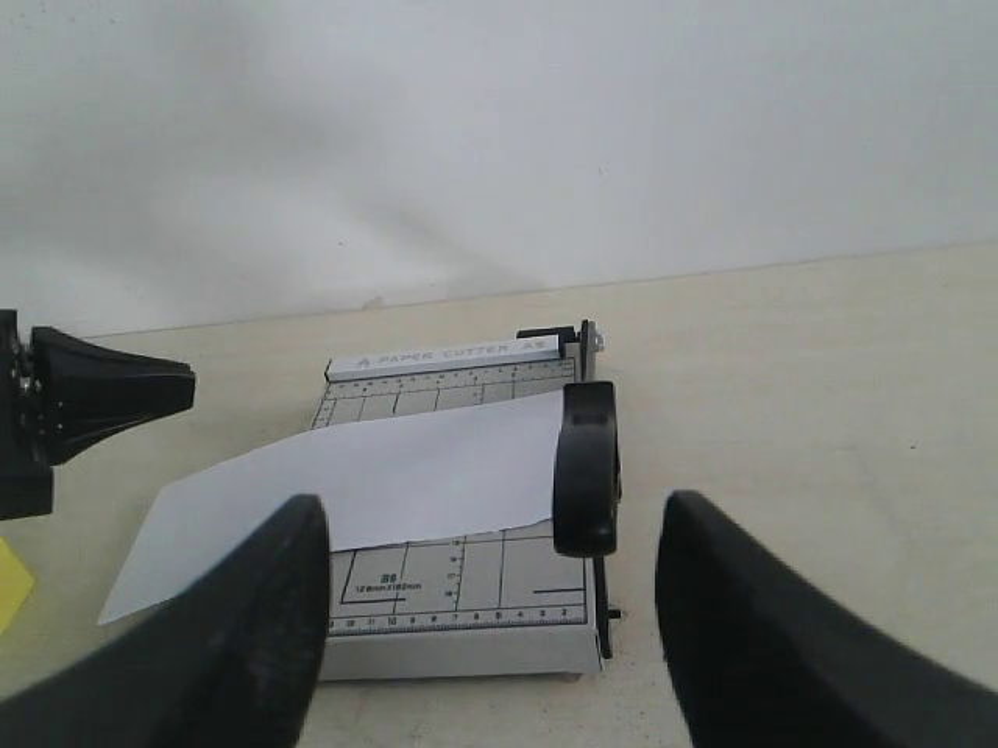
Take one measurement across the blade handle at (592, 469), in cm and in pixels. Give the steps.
Actual size ≈ 1.9 cm
Edges: (554, 469), (618, 469)
Size in the image = 618 − 554 = 64 px
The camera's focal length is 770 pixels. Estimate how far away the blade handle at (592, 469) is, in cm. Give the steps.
Distance = focal length × actual size ÷ size in the image = 770 × 1.9 ÷ 64 = 22.9 cm
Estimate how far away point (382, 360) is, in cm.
53.8
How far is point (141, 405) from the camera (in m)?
0.316
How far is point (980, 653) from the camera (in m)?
0.336
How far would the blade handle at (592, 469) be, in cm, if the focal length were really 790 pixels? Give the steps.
Distance = focal length × actual size ÷ size in the image = 790 × 1.9 ÷ 64 = 23.5 cm
